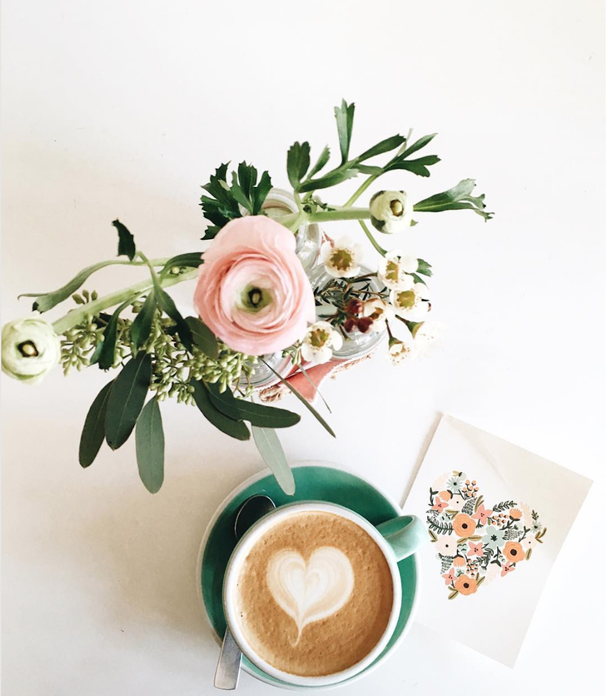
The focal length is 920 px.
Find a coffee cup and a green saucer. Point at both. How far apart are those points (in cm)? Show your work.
Coffee cup: at (317, 590), depth ~ 58.5 cm
Green saucer: at (304, 491), depth ~ 60.8 cm
Difference in the image plane ~ 6.0 cm
Depth difference = 60.8 - 58.5 = 2.3 cm
Distance = sqrt(difference in the image plane**2 + depth difference**2) = sqrt(6.0**2 + 2.3**2) = 6.4 cm
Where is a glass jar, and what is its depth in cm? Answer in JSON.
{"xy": [354, 336], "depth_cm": 53.2}
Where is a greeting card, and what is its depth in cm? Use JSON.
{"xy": [489, 534], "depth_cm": 62.7}
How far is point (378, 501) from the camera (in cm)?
61.0
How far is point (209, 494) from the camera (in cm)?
61.8
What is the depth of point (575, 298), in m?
0.630
